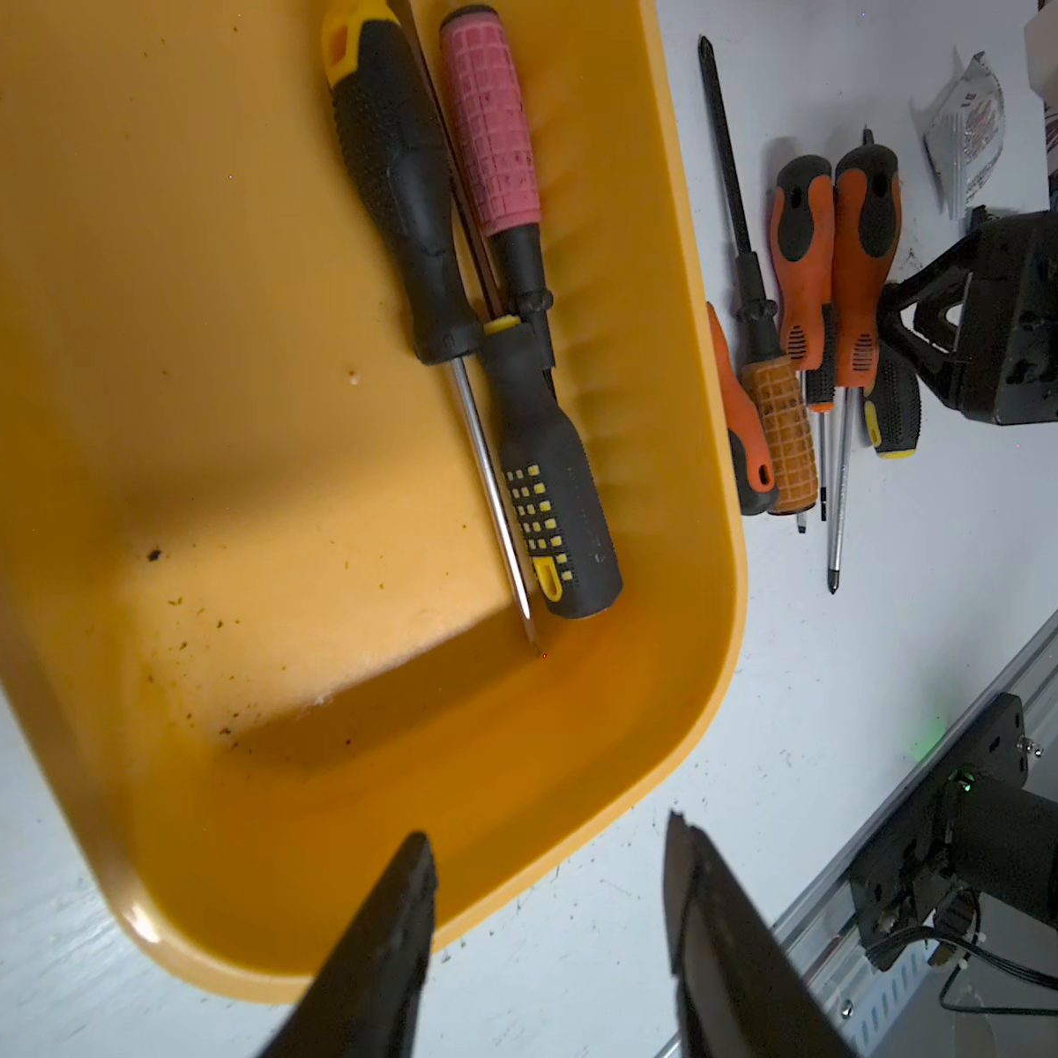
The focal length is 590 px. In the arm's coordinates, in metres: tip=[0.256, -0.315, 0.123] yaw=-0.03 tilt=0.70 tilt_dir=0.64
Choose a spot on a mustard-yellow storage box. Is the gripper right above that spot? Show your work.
Mustard-yellow storage box: pixel (166, 365)
Where the gripper would land: (364, 679)
Gap right in the picture: about -0.049 m
Gap up in the picture: about 0.085 m
Picture right, in the arm's axes = (cos(yaw), sin(yaw)) = (cos(-0.03), sin(-0.03)) = (1.000, -0.030)
Picture up, in the arm's axes = (-sin(yaw), cos(yaw)) = (0.030, 1.000)
Move = gap right * picture right + gap up * picture up = -0.049 * (1.000, -0.030) + 0.085 * (0.030, 1.000) = (-0.046, 0.086) m
Goal = tip + move = (0.256, -0.315) + (-0.046, 0.086) = (0.210, -0.229) m
Distance to move = sqrt((-0.046)^2 + 0.086^2) = 0.098 m
Lined up (within 0.02 m)? 0.098 >= 0.02, so no
